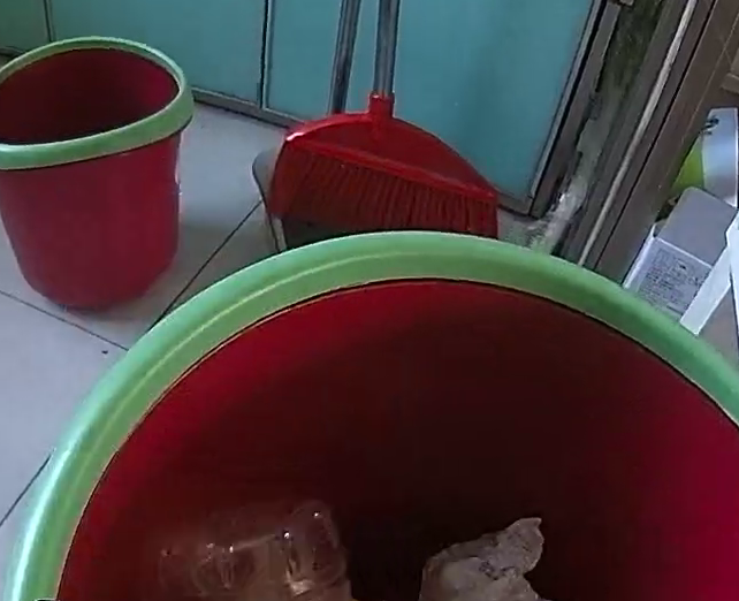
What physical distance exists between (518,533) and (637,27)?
26.82 inches

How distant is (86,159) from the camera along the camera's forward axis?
601 mm

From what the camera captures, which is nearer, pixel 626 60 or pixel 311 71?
pixel 626 60

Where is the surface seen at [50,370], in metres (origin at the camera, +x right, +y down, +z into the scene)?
(-0.348, 0.069, 0.717)

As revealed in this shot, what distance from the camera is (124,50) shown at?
0.733 meters

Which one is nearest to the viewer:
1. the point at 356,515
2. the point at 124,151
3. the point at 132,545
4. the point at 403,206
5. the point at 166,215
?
the point at 132,545

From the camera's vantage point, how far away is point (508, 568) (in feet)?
0.893

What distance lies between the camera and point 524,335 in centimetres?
22.9

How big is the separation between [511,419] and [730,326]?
7.48 inches

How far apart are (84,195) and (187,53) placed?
0.476 m

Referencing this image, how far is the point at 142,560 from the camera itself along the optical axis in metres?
0.184

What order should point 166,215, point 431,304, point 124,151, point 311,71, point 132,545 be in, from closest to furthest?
1. point 132,545
2. point 431,304
3. point 124,151
4. point 166,215
5. point 311,71

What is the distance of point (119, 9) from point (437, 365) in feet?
3.279

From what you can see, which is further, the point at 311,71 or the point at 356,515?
the point at 311,71

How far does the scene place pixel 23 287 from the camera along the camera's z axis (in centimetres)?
79.2

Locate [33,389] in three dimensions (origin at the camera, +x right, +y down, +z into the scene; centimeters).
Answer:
(-36.0, 8.8, 69.8)

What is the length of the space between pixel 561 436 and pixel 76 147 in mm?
511

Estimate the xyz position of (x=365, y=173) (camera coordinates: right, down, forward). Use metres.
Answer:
(-0.003, -0.146, 0.804)

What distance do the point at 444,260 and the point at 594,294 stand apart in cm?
5.0

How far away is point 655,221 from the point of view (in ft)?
2.179

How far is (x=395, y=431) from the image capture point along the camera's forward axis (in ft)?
0.837

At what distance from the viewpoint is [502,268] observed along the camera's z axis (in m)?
0.216

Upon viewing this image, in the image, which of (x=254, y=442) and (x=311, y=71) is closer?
(x=254, y=442)
